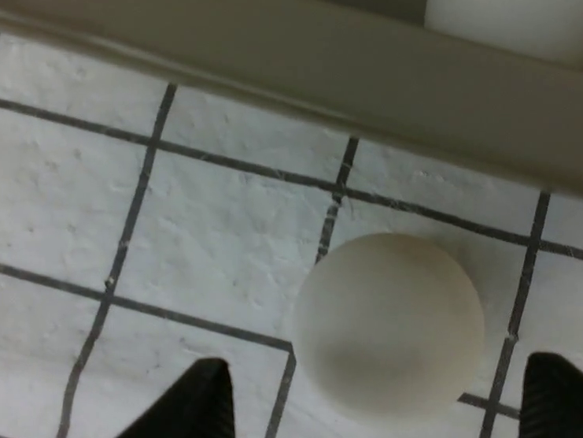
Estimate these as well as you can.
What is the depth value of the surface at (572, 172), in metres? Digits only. 0.08
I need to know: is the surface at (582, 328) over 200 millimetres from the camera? no
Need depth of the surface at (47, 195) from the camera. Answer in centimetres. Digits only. 19
